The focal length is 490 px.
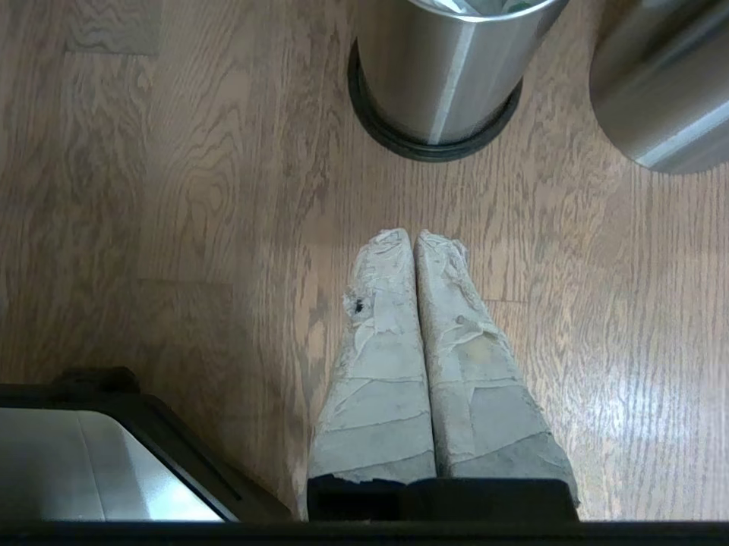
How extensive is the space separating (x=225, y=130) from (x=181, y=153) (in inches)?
2.66

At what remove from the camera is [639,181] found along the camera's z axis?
649 mm

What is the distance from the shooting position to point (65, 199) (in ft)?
2.177

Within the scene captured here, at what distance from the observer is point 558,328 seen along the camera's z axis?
0.637 meters

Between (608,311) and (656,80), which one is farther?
(608,311)

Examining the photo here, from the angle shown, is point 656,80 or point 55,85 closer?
point 656,80

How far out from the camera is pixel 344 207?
2.143 feet

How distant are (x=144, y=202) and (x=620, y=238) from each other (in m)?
0.639

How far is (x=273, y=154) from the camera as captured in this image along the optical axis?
0.660 metres

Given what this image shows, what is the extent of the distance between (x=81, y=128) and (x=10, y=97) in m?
0.112

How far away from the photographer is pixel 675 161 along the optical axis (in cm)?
61.8

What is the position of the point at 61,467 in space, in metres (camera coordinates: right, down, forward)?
(-0.241, 0.155, 0.386)

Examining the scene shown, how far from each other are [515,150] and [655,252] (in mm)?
230

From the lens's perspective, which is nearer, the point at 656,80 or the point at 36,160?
the point at 656,80

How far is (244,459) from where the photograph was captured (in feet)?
2.083

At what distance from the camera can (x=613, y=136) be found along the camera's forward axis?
646 millimetres

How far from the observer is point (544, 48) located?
2.178ft

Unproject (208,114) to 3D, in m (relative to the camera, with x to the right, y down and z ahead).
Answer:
(-0.214, -0.216, 0.667)

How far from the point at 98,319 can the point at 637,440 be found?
0.727 metres

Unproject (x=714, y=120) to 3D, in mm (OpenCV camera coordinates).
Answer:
(378, -165, 522)

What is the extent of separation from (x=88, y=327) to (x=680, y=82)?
77.0 cm
